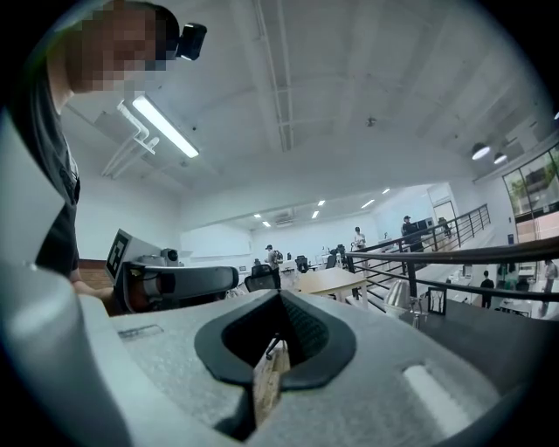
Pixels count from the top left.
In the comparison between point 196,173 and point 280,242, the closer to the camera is point 196,173.
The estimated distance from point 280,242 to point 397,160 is 15 ft.
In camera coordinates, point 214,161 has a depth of 8 ft.
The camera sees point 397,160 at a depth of 8 ft.
